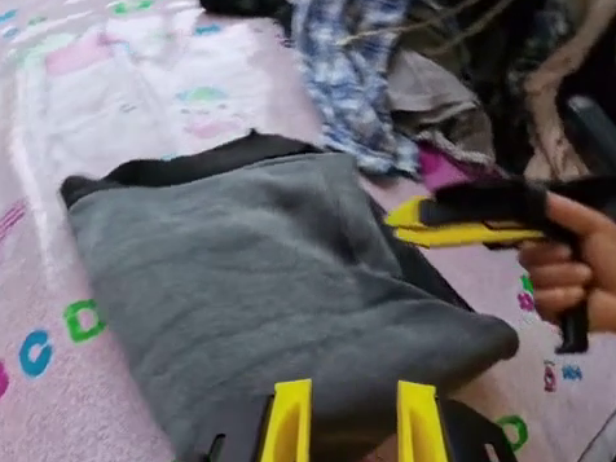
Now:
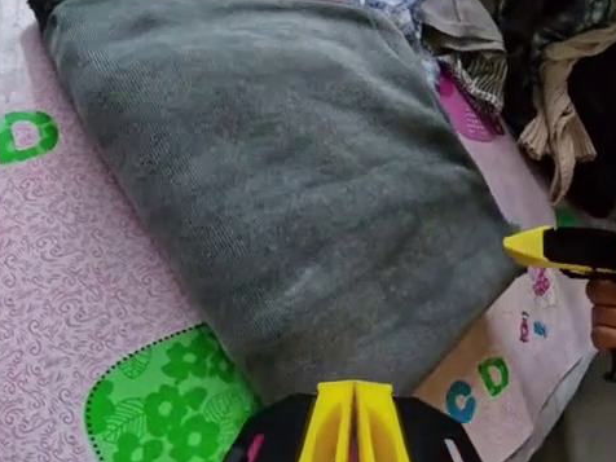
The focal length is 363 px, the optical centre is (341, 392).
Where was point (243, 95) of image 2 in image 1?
[212, 271]
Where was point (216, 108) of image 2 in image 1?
[194, 289]
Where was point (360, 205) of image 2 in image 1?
[316, 330]
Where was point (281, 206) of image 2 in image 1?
[250, 350]
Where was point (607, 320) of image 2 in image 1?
moved
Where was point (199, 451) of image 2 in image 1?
out of view
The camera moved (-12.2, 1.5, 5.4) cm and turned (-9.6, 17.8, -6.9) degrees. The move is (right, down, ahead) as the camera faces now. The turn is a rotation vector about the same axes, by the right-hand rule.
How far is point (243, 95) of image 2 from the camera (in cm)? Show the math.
Same point in image 1: (212, 271)
Lens distortion: too large to triangulate
Estimated depth ~ 17.9 cm
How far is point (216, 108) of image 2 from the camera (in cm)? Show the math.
Same point in image 1: (194, 289)
Lens distortion: too large to triangulate
Estimated depth ~ 17.1 cm
